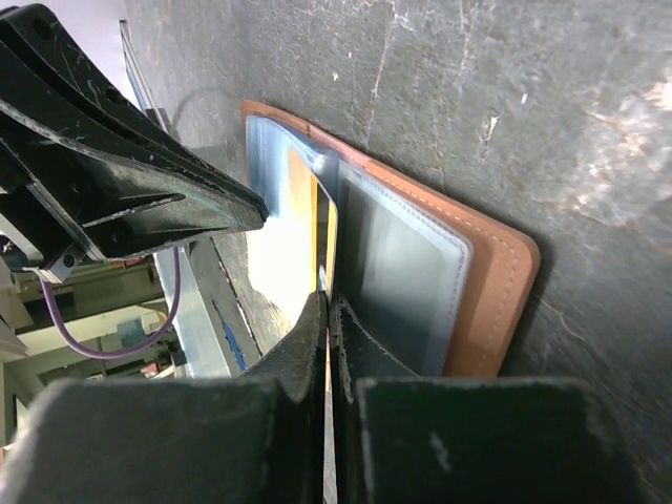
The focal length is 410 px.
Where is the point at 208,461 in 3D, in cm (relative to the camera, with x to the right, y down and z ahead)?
(-0.9, 1.5, 3.0)

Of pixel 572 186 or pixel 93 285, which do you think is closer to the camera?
pixel 572 186

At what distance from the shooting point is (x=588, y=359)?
3.13 inches

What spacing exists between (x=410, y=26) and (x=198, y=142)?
26.0 cm

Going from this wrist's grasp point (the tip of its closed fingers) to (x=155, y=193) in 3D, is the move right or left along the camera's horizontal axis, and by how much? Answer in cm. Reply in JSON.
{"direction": "left", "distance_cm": 7.7}

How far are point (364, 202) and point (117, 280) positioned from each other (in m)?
5.454

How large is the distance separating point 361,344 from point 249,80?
159 millimetres

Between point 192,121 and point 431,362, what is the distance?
289 millimetres

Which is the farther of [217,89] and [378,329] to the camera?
[217,89]

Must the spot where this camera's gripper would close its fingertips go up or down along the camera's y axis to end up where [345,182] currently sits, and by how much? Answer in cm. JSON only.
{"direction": "up", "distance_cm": 4.1}

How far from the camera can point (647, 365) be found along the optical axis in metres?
0.070

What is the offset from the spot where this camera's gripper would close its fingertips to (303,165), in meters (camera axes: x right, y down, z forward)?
(-0.009, -0.049, 0.000)

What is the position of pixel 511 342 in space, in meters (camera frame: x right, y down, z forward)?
(0.041, 0.021, 0.095)

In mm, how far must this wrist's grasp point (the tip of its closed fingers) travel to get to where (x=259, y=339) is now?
163

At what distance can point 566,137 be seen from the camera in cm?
7.4

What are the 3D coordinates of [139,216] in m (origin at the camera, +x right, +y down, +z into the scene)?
(-0.092, -0.017, 0.194)

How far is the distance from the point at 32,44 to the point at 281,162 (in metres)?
0.104

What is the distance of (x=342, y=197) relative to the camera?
0.140 meters

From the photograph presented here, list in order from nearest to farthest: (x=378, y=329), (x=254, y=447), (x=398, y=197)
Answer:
1. (x=254, y=447)
2. (x=398, y=197)
3. (x=378, y=329)

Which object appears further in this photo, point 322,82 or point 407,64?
point 322,82

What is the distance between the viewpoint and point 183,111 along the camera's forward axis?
0.352 m

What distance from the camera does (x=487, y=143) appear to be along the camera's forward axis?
0.089 m

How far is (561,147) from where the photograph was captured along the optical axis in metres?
0.075

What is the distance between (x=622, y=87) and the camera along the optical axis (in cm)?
6.4

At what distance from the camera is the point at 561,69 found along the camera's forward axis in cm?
7.2

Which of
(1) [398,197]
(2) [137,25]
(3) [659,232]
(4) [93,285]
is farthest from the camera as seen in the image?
(4) [93,285]

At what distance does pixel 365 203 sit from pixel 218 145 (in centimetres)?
18.0
